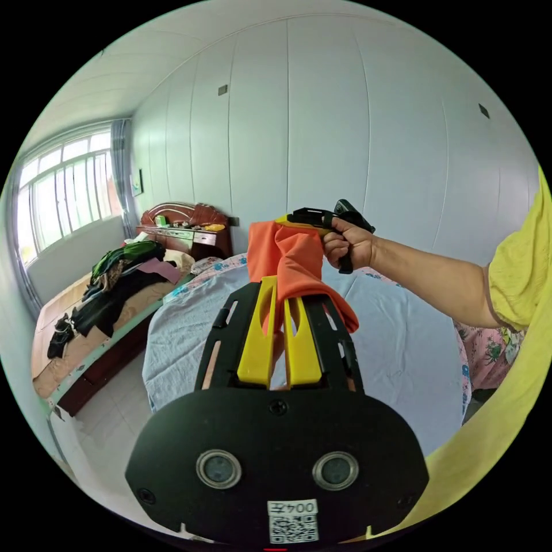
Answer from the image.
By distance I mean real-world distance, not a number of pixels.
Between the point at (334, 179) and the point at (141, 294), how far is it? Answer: 226.8 centimetres
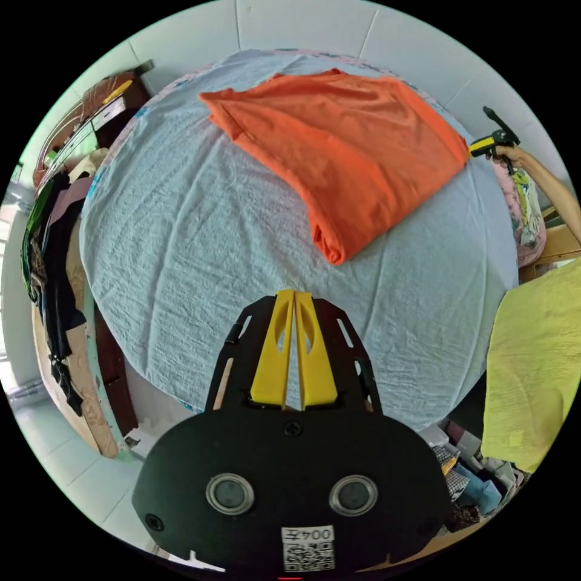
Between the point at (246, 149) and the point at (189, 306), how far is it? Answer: 28.3 centimetres
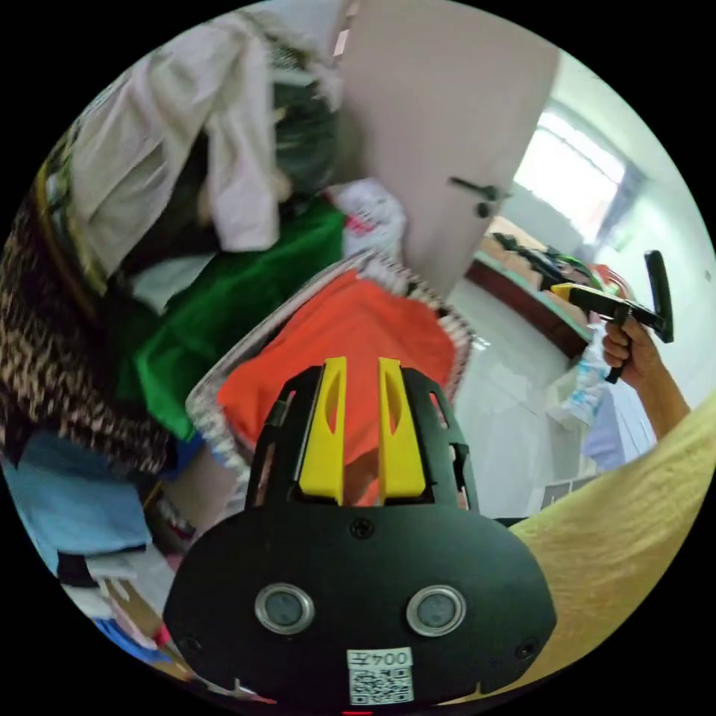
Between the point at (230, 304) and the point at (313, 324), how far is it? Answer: 25.0 centimetres
